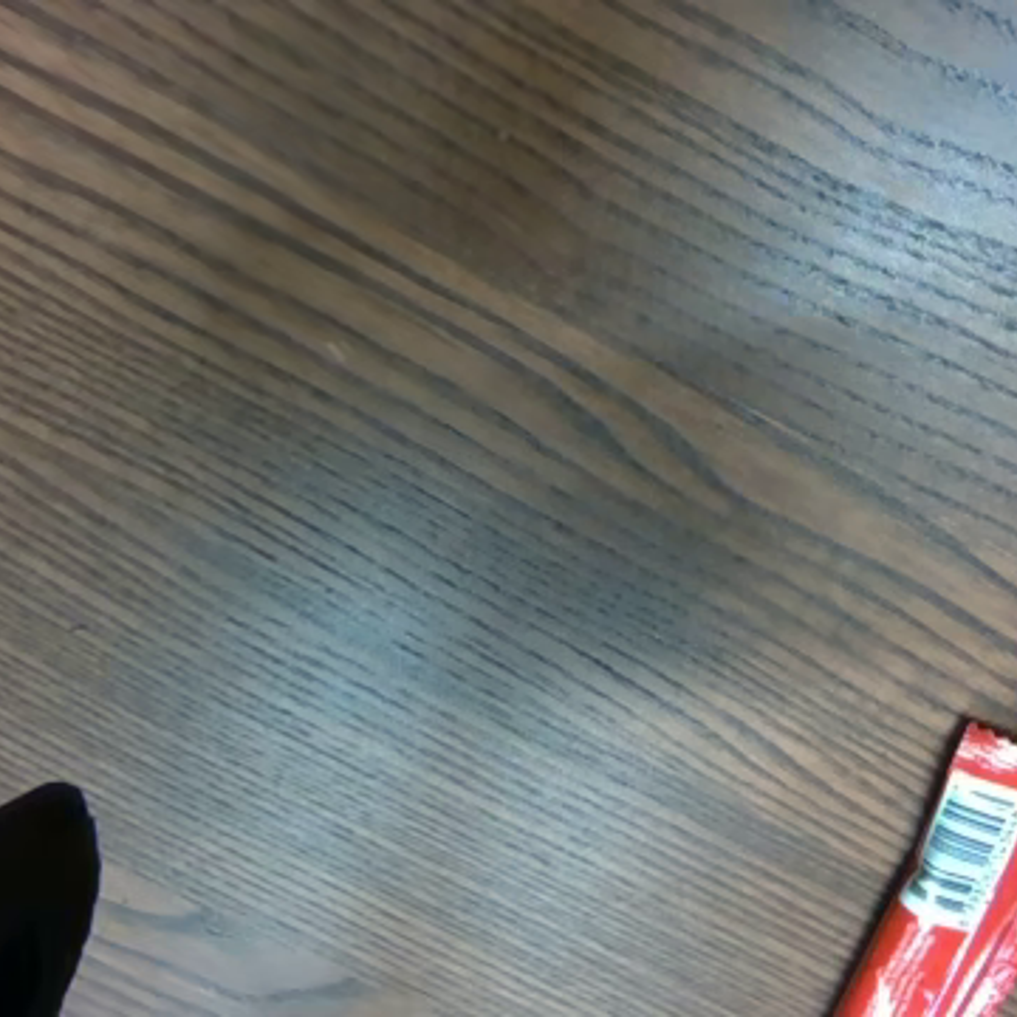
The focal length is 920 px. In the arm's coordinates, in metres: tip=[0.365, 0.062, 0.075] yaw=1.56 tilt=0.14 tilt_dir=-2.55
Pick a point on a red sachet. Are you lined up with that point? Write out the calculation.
Red sachet: pixel (967, 919)
Where the gripper would land: (596, 546)
Error right in the image ~ 0.081 m
Error up in the image ~ -0.081 m
Image right, in the arm's axes = (cos(yaw), sin(yaw)) = (cos(1.56), sin(1.56)) = (0.011, 1.000)
Image up, in the arm's axes = (-sin(yaw), cos(yaw)) = (-1.000, 0.011)
Move = error right * image right + error up * image up = 0.081 * (0.011, 1.000) + (-0.081) * (-1.000, 0.011) = (0.082, 0.080) m
Target = tip + move = (0.365, 0.062) + (0.082, 0.080) = (0.447, 0.142) m
Distance to move = sqrt(0.082**2 + 0.080**2) = 0.115 m
Lined up (within 0.02 m)? 0.115 >= 0.02, so no
